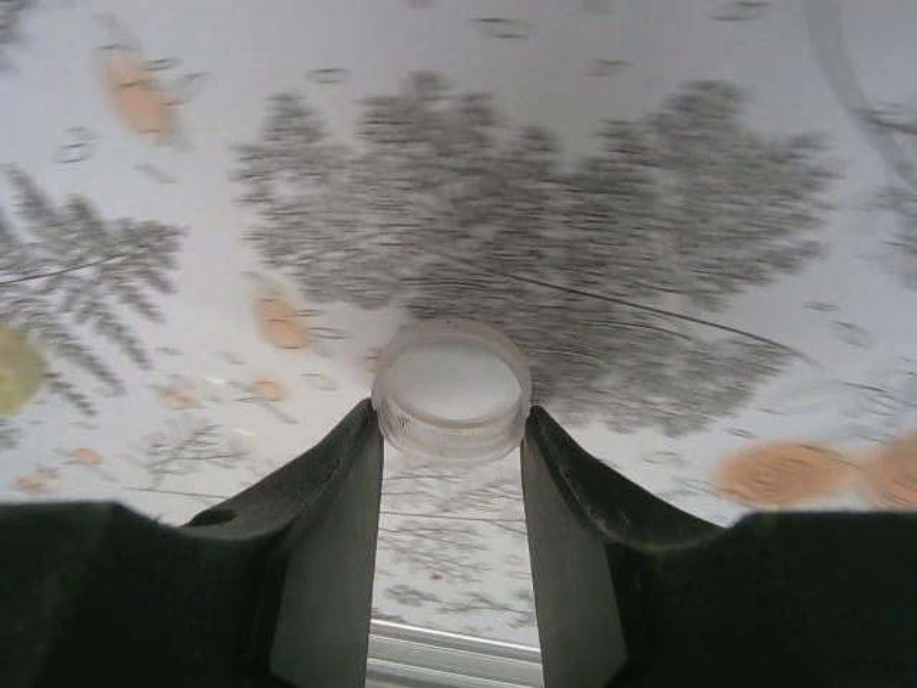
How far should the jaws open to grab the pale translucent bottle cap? 4.0 cm.
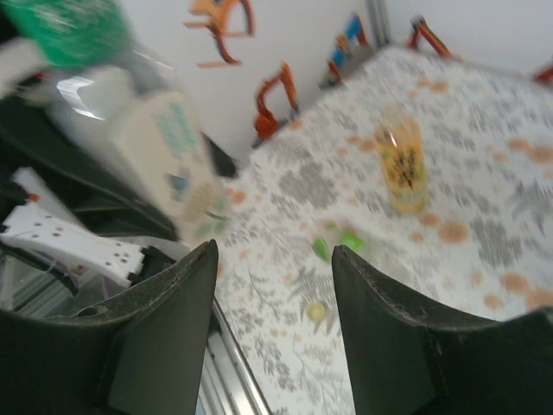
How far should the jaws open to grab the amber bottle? 5.8 cm.
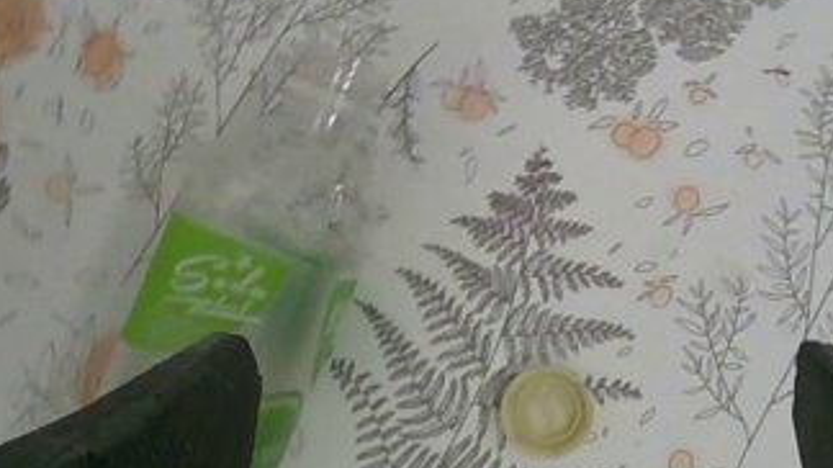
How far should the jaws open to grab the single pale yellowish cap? 3.1 cm.
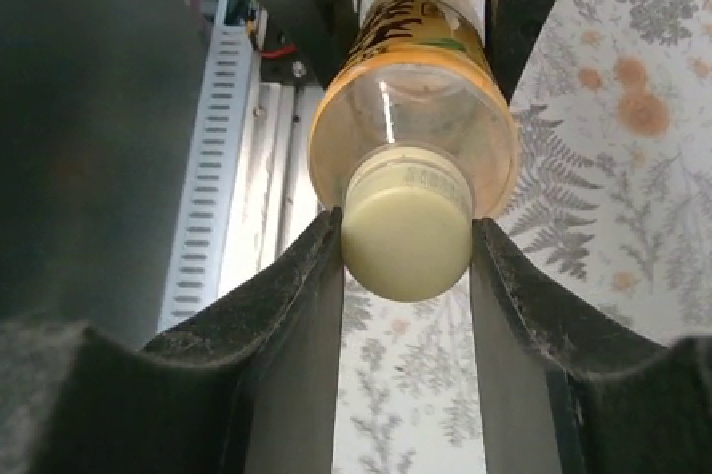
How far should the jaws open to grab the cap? 2.8 cm.
